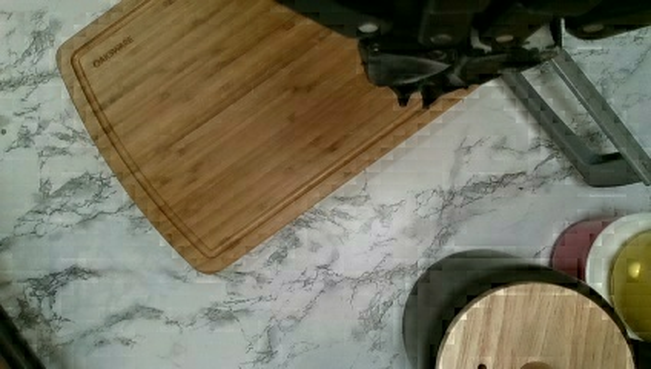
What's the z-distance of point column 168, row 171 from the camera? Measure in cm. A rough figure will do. About 49 cm
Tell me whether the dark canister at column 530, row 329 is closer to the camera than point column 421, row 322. Yes
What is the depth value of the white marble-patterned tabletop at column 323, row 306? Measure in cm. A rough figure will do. About 50 cm
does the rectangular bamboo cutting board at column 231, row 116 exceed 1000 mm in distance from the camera No
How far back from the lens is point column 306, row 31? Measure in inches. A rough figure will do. About 20 in
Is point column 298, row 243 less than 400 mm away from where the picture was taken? No
